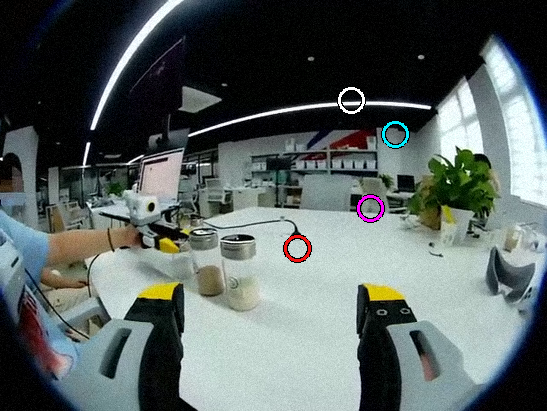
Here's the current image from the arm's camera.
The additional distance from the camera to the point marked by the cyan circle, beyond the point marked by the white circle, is three feet.
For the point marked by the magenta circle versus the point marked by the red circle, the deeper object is the point marked by the magenta circle.
